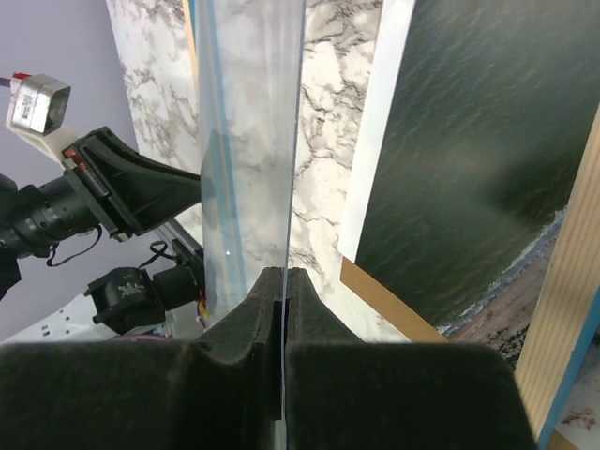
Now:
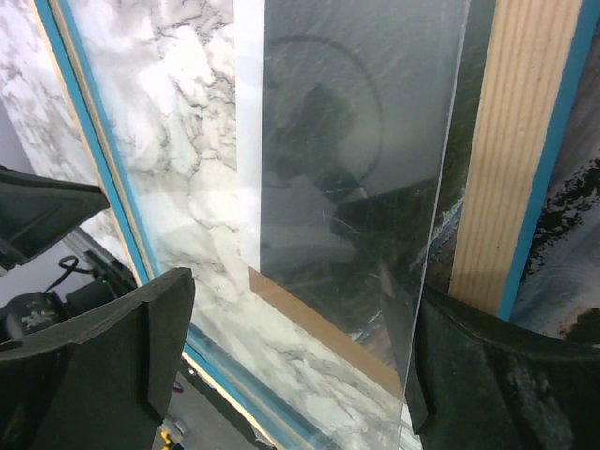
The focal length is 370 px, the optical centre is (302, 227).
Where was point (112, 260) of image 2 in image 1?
[196, 249]
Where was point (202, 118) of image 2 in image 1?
[323, 121]
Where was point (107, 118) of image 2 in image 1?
[226, 118]
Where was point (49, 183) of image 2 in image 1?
[169, 169]
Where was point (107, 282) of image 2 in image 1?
[189, 268]
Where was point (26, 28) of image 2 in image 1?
[170, 41]
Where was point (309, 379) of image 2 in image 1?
hidden
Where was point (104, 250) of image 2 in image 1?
[191, 239]
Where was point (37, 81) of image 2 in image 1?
[168, 85]
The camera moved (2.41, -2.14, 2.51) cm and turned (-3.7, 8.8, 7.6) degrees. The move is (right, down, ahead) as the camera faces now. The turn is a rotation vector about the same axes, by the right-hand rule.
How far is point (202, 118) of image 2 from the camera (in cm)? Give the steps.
Match in image 1: (323, 121)
Lens distortion: small
Without the rotation = (323, 121) rotated by (3.7, -8.8, -7.6) degrees = (250, 96)
Shift in x = 250 - 202 = 48 px
Pixels from centre = 250 - 302 = -52 px
Depth = (focal length * move right - pixels from centre * move ahead) / shift = (370 * 2.41 - (-52) * 2.51) / 48 = (891.7 - (-130.52)) / 48 = 1022.22 / 48 = 21.3 cm
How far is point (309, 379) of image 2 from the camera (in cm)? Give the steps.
Match in image 1: hidden, so can't triangulate
Estimated depth ≈ 25.7 cm
